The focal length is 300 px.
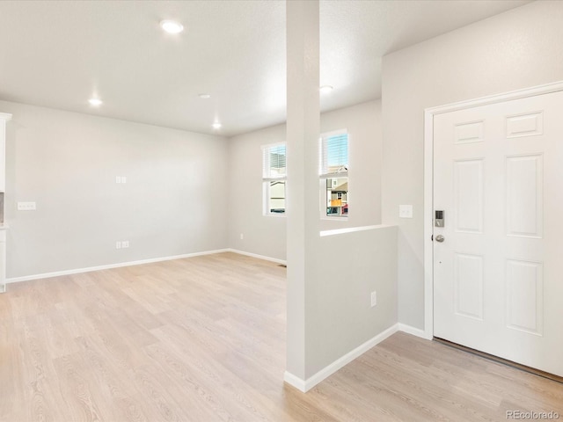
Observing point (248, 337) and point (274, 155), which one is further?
point (274, 155)

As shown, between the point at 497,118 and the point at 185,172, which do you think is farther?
the point at 185,172

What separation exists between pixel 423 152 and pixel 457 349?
1.72 m

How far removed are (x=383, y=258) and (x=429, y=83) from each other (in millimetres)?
1624

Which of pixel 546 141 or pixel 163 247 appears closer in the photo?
pixel 546 141

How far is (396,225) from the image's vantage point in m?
2.90

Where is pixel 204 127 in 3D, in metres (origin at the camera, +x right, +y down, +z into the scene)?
(-1.55, -1.69, 6.00)

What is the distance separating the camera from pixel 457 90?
8.24ft

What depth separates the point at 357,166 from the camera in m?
4.60

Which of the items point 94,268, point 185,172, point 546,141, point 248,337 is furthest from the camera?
point 185,172

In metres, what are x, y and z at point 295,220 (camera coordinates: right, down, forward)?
(0.09, 0.06, 1.98)

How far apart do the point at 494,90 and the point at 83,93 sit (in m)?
4.73

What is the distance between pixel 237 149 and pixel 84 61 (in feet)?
12.7

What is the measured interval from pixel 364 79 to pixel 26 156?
5053 mm

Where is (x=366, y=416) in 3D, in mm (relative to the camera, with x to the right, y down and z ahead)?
(495, 1198, 1741)

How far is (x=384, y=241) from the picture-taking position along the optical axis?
273 cm

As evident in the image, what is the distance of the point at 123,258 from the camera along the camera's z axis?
557 centimetres

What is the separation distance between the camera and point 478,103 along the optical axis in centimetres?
239

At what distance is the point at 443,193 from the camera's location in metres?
2.61

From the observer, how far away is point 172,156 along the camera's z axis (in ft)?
20.2

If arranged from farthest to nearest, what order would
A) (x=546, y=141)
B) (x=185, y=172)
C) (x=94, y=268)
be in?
(x=185, y=172), (x=94, y=268), (x=546, y=141)

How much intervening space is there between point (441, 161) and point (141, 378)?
2932 millimetres

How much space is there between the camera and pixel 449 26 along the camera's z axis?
8.10ft
